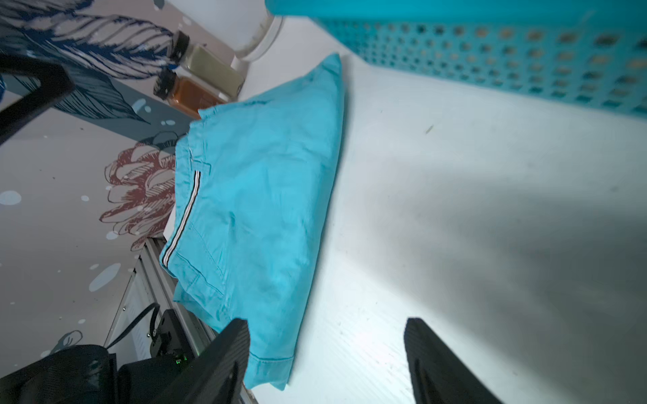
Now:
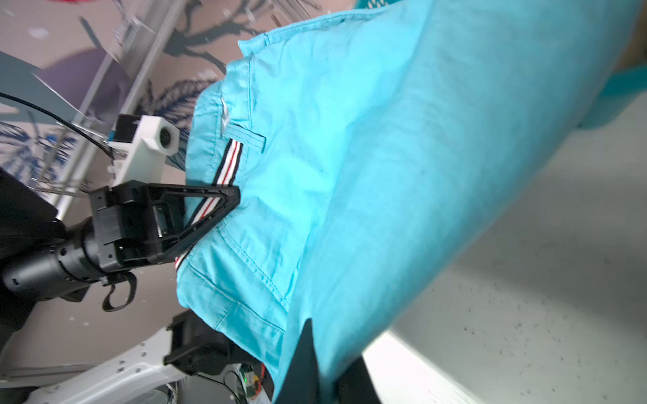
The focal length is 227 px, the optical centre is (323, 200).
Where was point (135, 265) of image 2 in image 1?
moved
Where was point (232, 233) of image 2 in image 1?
moved
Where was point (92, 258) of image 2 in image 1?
moved
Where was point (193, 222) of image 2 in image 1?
moved
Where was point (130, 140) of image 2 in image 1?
moved
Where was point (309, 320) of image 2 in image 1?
moved
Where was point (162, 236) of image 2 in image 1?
moved
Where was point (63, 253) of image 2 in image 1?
moved
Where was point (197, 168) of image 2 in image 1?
moved
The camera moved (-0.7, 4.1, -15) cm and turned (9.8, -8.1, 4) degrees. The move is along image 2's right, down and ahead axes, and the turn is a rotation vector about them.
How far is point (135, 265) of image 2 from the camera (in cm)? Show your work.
In image 1: it moved, so can't triangulate
Estimated depth: about 18.0 cm
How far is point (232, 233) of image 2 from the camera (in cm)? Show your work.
In image 1: it moved, so can't triangulate
Estimated depth: about 19.6 cm
